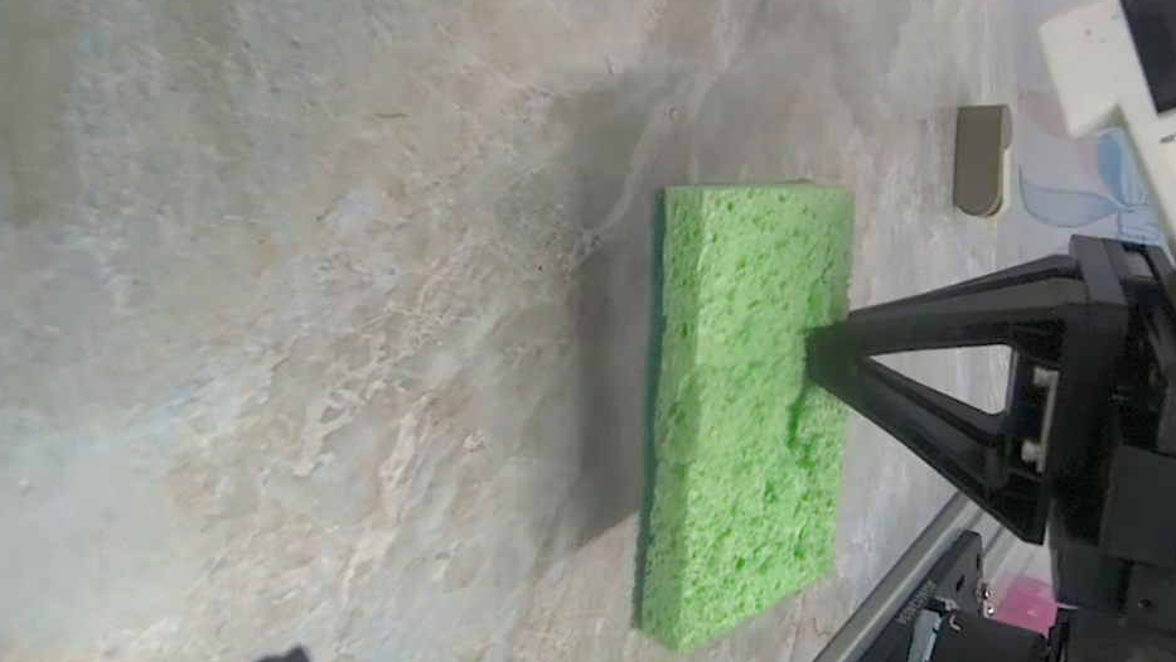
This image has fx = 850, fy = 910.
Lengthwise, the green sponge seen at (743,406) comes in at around 116 millimeters.
